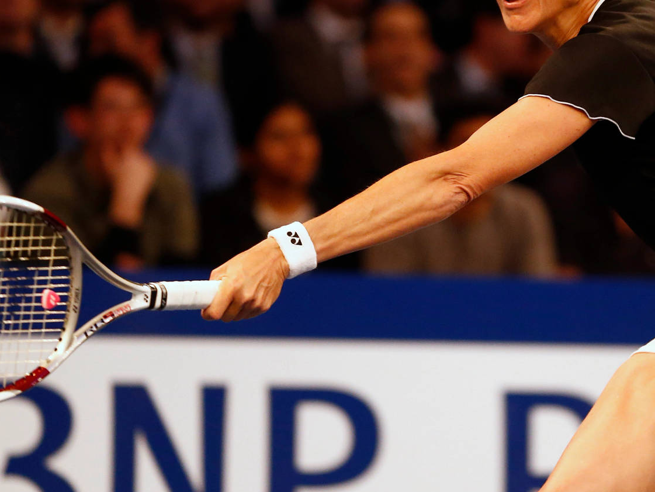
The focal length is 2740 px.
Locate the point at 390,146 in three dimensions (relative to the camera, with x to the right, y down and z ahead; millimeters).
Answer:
(258, -407, 11228)

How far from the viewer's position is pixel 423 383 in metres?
8.21

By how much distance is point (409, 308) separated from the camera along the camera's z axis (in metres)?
8.24

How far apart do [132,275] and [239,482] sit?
0.68 metres

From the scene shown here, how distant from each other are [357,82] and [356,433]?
15.6 ft

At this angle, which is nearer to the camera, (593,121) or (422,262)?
(593,121)

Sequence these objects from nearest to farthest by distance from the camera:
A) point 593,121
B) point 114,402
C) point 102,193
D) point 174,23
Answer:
point 593,121
point 114,402
point 102,193
point 174,23

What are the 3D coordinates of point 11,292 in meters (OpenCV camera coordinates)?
(-0.76, 0.11, 6.65)

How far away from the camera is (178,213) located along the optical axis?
1017 cm

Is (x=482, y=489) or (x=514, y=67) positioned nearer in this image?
(x=482, y=489)

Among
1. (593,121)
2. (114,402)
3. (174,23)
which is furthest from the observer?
(174,23)

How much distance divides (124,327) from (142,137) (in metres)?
2.38

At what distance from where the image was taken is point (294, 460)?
26.6 feet

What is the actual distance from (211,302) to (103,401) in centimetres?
319

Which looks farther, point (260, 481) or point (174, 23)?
point (174, 23)

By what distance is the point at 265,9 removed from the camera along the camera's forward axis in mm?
13421

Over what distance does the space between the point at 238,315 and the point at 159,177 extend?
531 centimetres

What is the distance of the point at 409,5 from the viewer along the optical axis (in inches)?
483

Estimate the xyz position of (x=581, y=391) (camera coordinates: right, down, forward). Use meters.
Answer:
(0.77, 0.44, 8.32)

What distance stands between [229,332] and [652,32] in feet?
10.1

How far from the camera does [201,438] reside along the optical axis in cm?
807

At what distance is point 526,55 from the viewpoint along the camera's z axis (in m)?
13.5

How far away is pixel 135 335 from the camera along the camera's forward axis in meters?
8.07
